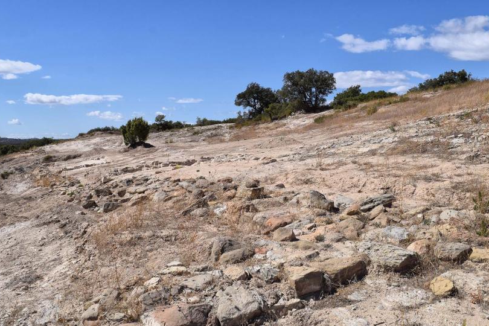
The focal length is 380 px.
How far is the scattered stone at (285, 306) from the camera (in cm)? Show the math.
Opposite edges: (270, 312), (303, 300)
True span ~ 28.7 cm
Apparent span = sqrt((303 - 270)**2 + (312 - 300)**2) = 35 px
Depth = focal length * true span / apparent span = 380 * 28.7 / 35 = 311.6 cm
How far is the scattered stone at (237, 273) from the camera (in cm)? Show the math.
Opposite edges: (222, 273), (248, 273)
True span ~ 25.8 cm
Apparent span = 248 - 222 = 26 px
Depth = focal length * true span / apparent span = 380 * 25.8 / 26 = 377.1 cm
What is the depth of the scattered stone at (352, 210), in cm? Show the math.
Opposite edges: (342, 212), (360, 208)
True span ~ 25.5 cm
Apparent span = sqrt((360 - 342)**2 + (212 - 208)**2) = 18 px
Depth = focal length * true span / apparent span = 380 * 25.5 / 18 = 538.3 cm
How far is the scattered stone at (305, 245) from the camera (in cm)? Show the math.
Opposite edges: (291, 243), (315, 246)
True span ~ 27.0 cm
Apparent span = sqrt((315 - 291)**2 + (246 - 243)**2) = 24 px
Depth = focal length * true span / apparent span = 380 * 27.0 / 24 = 427.5 cm
